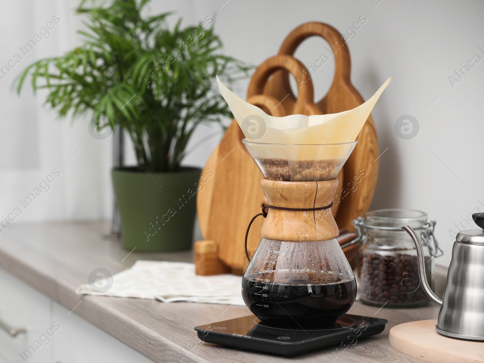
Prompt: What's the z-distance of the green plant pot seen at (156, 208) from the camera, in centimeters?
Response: 161.7 centimeters

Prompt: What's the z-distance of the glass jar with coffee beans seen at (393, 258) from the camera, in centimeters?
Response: 121.4 centimeters

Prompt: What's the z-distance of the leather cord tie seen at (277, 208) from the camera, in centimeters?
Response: 108.3 centimeters

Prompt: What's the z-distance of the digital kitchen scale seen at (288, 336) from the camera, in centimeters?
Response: 104.4 centimeters

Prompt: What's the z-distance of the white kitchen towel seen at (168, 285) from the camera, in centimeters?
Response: 137.1 centimeters

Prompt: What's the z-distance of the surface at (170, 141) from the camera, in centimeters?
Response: 165.2 centimeters

